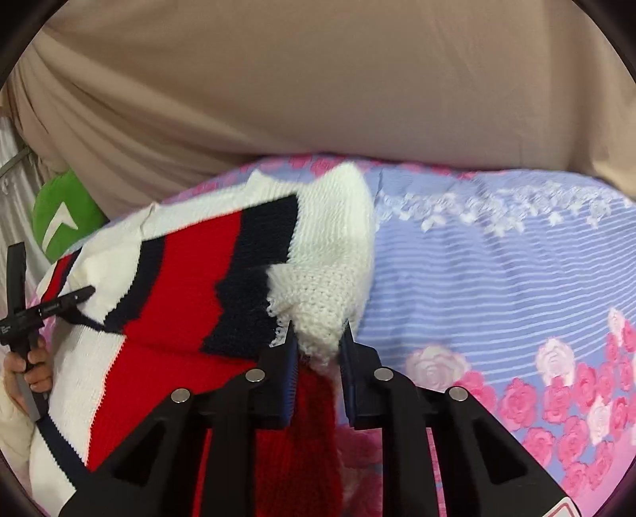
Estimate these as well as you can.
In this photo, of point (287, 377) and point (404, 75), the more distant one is point (404, 75).
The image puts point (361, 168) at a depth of 26 centimeters.
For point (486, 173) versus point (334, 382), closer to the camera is point (334, 382).
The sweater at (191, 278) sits 19 centimeters from the camera.
